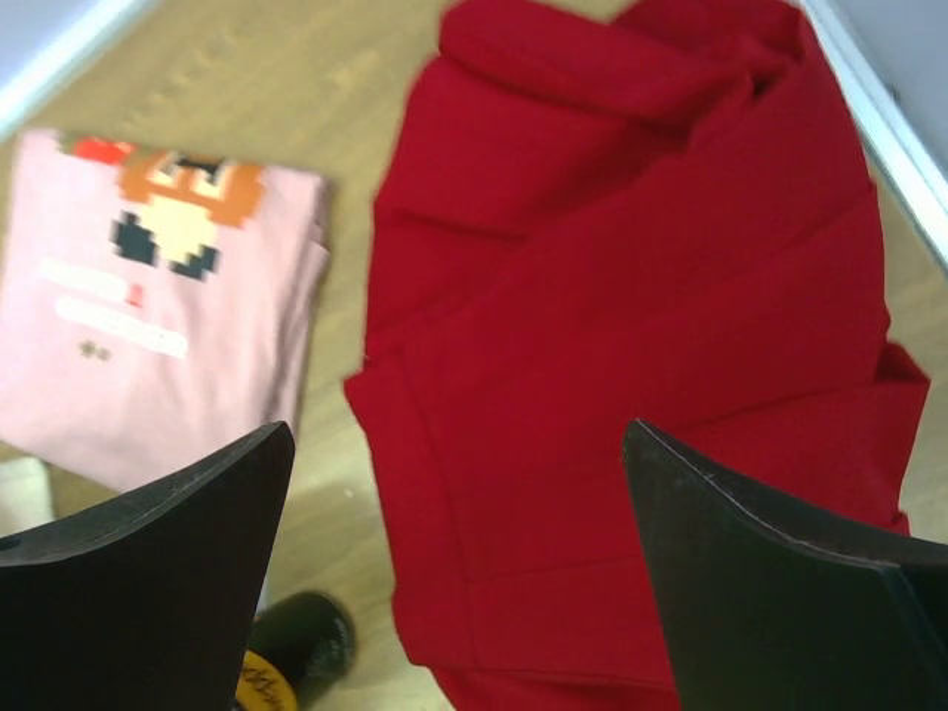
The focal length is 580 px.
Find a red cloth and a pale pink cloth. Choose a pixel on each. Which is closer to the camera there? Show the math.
Red cloth: at (627, 218), depth ≈ 23.5 cm
Pale pink cloth: at (120, 400), depth ≈ 35.6 cm
Compare the depths: 23.5 < 35.6
Answer: red cloth
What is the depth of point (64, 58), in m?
0.417
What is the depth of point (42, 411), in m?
0.378
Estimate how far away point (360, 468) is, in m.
0.328
